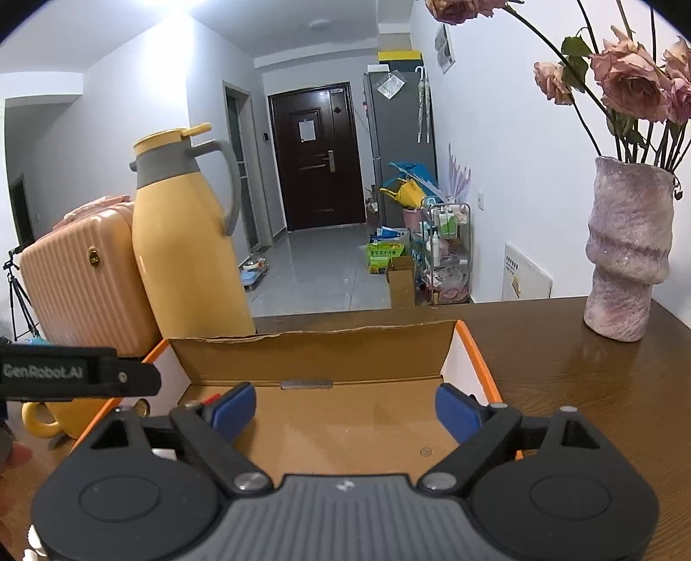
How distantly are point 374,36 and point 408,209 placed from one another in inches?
110.81

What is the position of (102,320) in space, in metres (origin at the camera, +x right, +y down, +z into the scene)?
(-0.378, 0.014, 0.390)

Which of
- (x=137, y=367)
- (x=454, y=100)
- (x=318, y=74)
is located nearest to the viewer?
(x=137, y=367)

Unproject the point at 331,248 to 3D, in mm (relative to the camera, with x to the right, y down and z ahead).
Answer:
(-185, -748, 3737)

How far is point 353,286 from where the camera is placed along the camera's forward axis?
2.67 meters

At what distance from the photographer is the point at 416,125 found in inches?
95.53

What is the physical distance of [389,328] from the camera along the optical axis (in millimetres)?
314

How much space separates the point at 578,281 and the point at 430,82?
2308 millimetres

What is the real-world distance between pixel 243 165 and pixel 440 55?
263.4cm

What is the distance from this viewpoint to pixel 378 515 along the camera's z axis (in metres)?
0.05

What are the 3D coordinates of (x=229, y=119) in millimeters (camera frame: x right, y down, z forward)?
(-1315, -2150, 2954)

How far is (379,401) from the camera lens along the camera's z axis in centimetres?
31.5

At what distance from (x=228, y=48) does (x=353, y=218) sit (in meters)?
2.95

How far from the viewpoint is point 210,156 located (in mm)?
2534

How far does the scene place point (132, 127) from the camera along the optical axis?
2.05 metres

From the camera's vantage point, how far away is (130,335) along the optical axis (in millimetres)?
399

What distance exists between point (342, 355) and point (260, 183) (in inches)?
154.53

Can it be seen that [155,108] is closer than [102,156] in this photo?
Yes

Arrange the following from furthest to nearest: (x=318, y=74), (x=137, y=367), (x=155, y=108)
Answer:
1. (x=318, y=74)
2. (x=155, y=108)
3. (x=137, y=367)

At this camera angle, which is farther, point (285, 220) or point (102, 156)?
point (285, 220)

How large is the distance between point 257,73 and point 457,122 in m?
3.43

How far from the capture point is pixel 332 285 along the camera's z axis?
2750mm

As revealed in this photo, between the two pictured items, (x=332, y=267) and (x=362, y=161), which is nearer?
(x=332, y=267)
